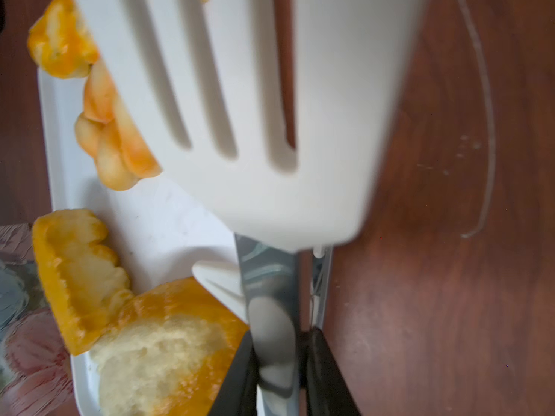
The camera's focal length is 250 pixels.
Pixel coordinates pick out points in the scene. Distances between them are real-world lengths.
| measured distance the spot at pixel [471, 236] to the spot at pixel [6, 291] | 43 cm |
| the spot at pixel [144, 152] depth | 17 cm |
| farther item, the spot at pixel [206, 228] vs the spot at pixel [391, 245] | The spot at pixel [206, 228] |
